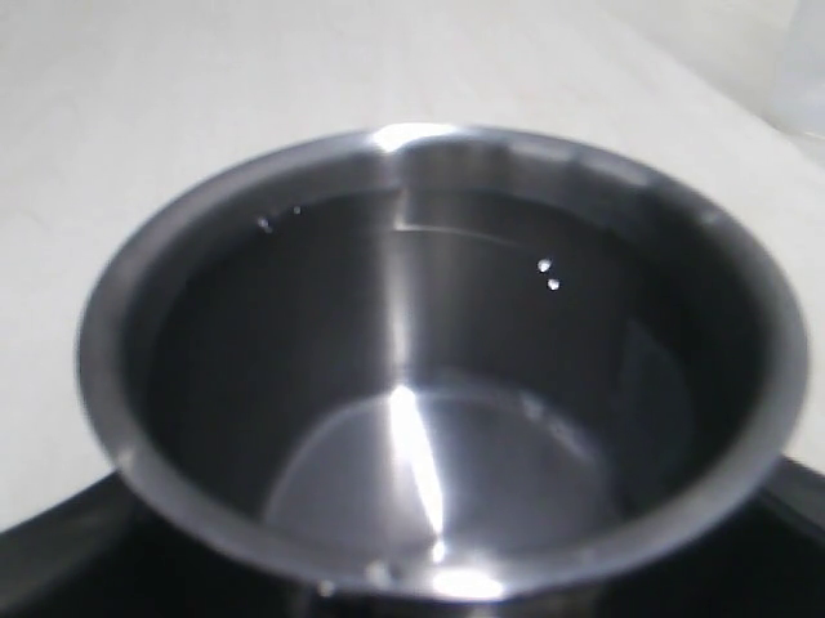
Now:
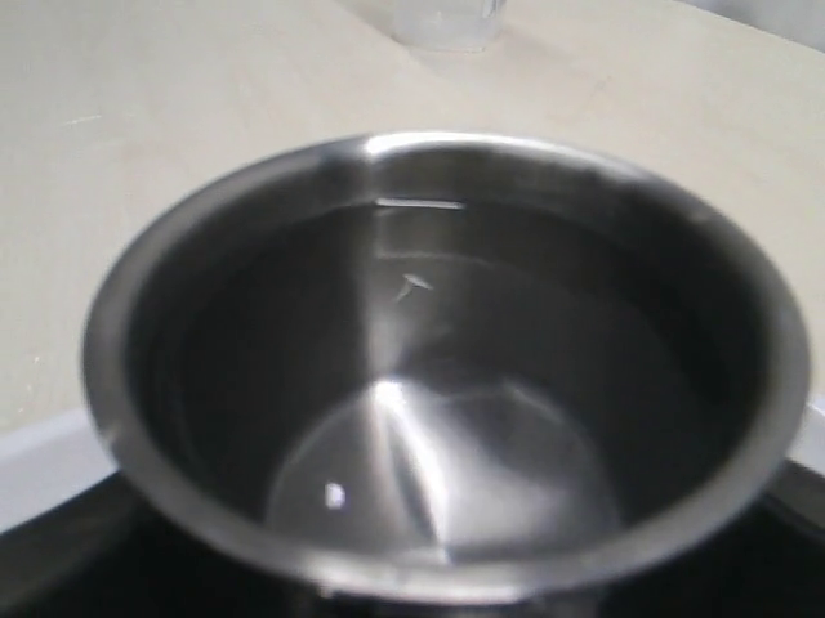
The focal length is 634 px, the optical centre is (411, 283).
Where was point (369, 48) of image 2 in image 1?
[731, 132]
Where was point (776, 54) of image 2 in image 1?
out of view
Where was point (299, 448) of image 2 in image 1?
moved
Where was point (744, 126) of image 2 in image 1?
out of view
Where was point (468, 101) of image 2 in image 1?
out of view
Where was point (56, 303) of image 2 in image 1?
out of view
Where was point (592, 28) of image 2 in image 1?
out of view
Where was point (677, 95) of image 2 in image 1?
out of view
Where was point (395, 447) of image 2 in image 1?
moved
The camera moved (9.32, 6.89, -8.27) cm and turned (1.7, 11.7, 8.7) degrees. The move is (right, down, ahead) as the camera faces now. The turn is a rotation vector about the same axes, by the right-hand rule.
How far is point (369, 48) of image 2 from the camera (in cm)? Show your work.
In image 1: (731, 132)
Lens distortion: small
Without the rotation = (731, 132) rotated by (-1.7, -11.7, -8.7) degrees = (558, 128)
Parallax in x = 558 − 369 = 189 px
Pixels from centre = 558 − 411 = 147 px
Depth = (focal length × move right − pixels from centre × move ahead) / parallax = (634 × 9.32 − 147 × (-8.27)) / 189 = (5908.88 − (-1215.69)) / 189 = 7124.57 / 189 = 37.7 cm
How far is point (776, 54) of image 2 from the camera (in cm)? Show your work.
In image 1: out of view, so can't triangulate
Estimated depth ≈ 39.9 cm
